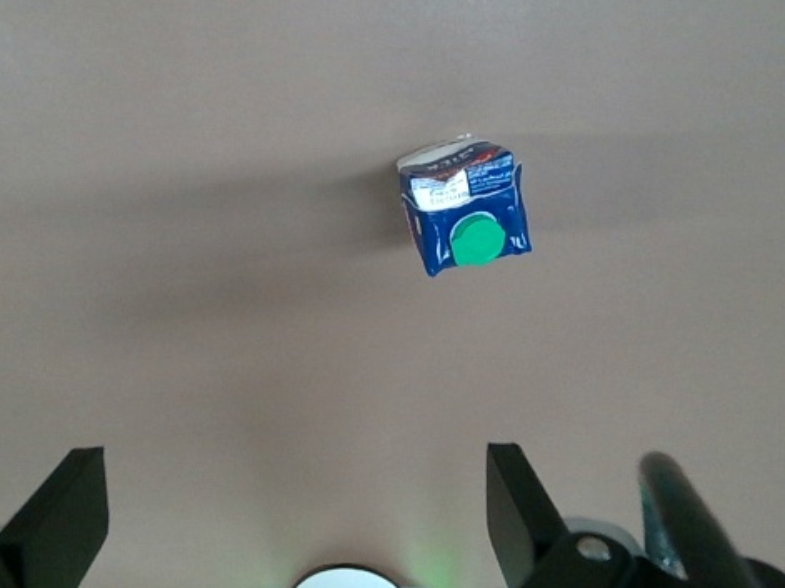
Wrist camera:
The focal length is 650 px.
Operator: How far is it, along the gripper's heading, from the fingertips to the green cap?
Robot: 235 millimetres.
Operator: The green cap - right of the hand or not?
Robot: Yes.
